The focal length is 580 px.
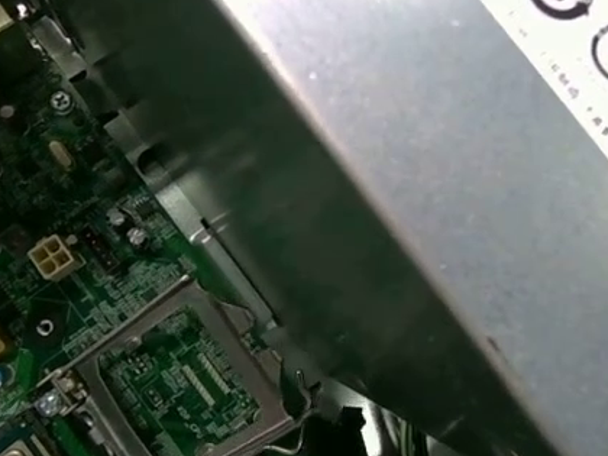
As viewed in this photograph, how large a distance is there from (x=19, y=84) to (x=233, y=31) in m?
0.161

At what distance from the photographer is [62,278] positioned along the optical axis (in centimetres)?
17.4

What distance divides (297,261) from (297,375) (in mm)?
101

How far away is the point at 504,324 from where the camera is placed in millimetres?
46

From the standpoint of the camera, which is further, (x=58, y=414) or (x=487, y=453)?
(x=58, y=414)

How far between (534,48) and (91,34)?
11.5cm

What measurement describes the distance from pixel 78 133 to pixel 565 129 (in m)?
0.164

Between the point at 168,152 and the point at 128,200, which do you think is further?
the point at 128,200

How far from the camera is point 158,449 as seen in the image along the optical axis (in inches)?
6.77

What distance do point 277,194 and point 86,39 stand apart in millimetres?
106

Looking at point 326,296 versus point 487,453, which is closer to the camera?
point 487,453

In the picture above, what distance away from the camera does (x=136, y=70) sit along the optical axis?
111mm

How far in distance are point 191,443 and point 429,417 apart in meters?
0.113

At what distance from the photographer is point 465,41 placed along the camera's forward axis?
49 mm

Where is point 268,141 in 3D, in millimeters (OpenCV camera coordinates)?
(-4, -9, 60)

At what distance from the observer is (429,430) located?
0.088 metres

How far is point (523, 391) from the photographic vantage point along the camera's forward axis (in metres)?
0.045

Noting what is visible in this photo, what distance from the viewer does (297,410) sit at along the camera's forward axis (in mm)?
180

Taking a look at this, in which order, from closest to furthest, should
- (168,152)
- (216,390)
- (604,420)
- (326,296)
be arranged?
1. (604,420)
2. (326,296)
3. (168,152)
4. (216,390)

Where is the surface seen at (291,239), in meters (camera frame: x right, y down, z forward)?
(-0.002, 0.002, 0.085)

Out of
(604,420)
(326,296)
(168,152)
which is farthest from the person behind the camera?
(168,152)

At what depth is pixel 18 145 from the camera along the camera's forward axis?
0.178 meters

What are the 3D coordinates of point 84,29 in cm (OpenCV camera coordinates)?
(-5.4, -4.9, 13.9)
